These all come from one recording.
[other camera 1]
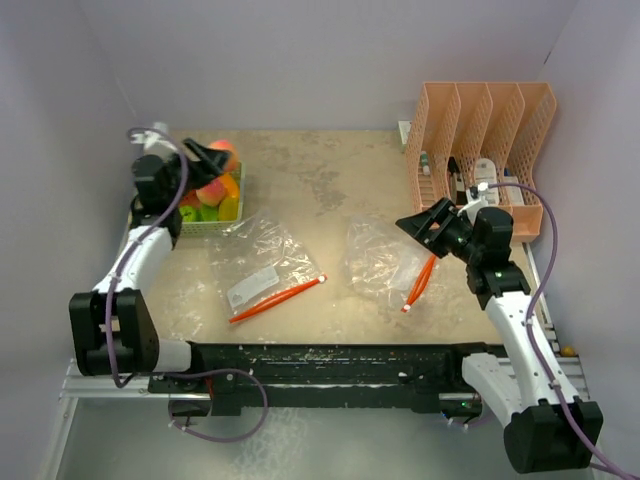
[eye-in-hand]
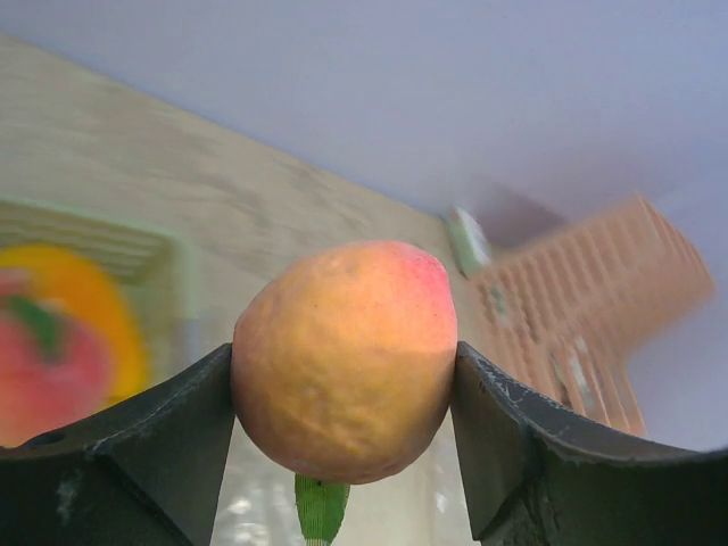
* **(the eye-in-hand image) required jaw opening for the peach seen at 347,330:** 61 mm
